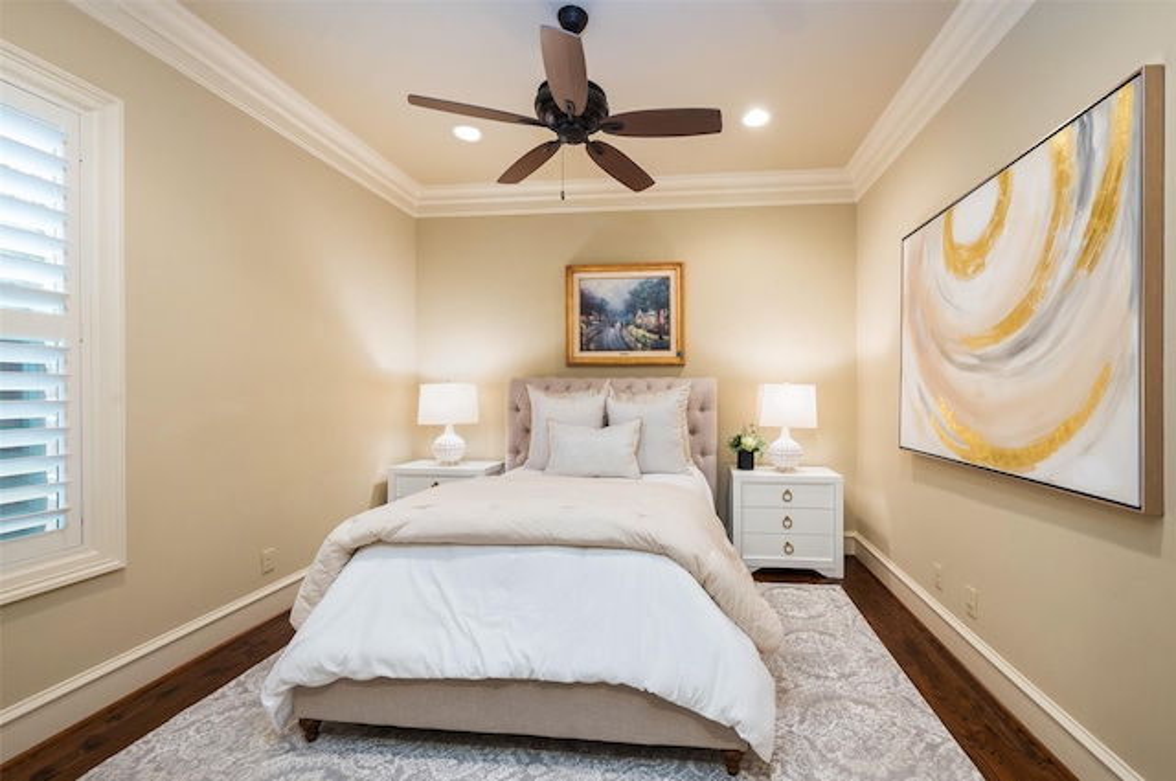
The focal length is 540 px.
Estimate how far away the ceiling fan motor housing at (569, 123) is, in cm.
232.0
